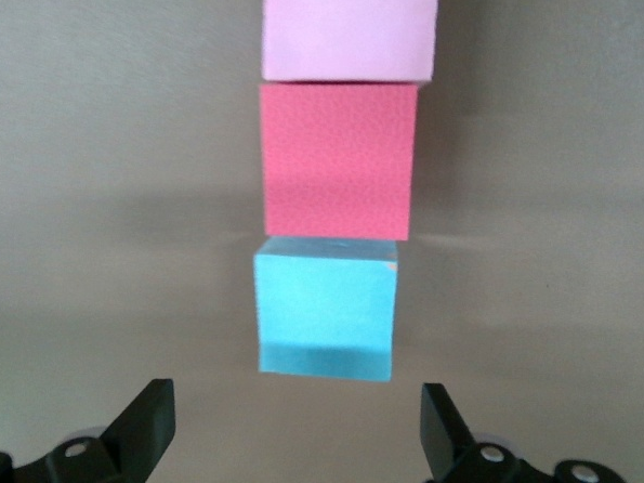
Find the distance between the spot at <80, 210> and the camera. Give it in cm. Number only. 24.3
Find the distance between the spot at <498, 77> and the camera. Give it in cm. Number only. 19.9
Find the distance between the spot at <527, 346> and the camera. Give it in cm. Number only. 23.5
